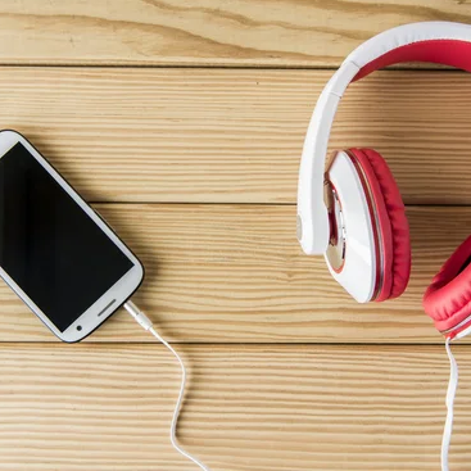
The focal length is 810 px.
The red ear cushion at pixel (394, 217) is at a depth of 477 mm.
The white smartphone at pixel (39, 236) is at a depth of 542 mm.
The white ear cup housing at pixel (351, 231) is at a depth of 480 mm.
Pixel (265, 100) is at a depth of 552 mm.
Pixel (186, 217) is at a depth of 552 mm.
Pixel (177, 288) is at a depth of 553 mm.
